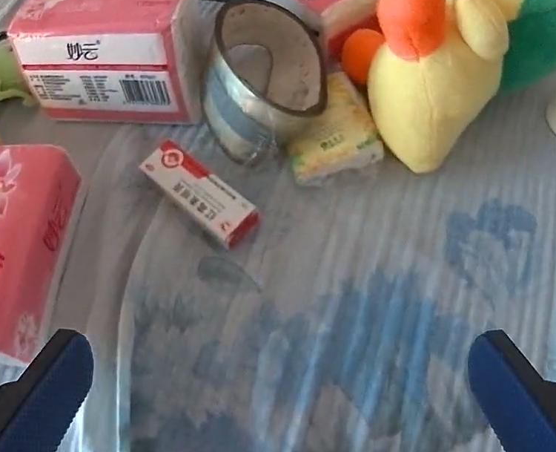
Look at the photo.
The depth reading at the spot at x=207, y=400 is 20.9 centimetres.
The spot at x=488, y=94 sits 23.3 centimetres from the camera.
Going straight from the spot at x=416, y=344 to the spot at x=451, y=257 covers 5.3 centimetres.
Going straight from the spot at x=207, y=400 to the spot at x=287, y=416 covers 3.9 centimetres.
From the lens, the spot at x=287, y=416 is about 20.5 centimetres away.
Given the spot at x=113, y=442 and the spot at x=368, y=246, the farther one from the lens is the spot at x=368, y=246.
